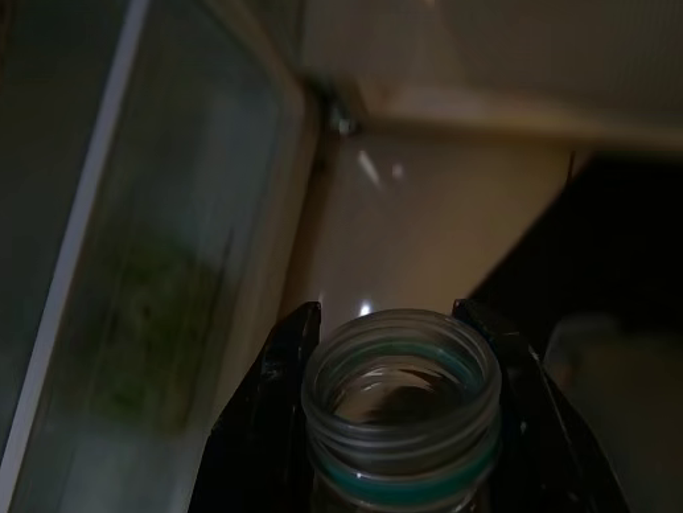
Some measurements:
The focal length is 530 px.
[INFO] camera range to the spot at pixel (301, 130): 52.9 cm.
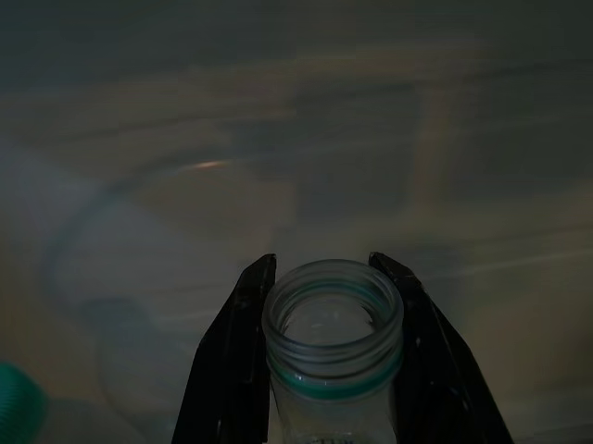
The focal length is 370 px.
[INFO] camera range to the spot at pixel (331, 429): 8.1 cm.
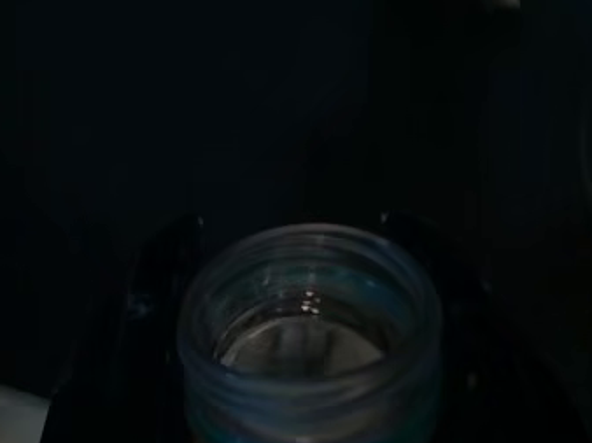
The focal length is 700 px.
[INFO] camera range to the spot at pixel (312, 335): 8.8 cm.
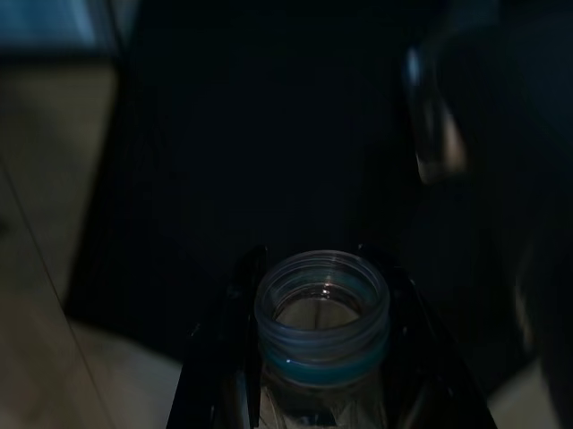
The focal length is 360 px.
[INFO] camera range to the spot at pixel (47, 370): 87.0 cm.
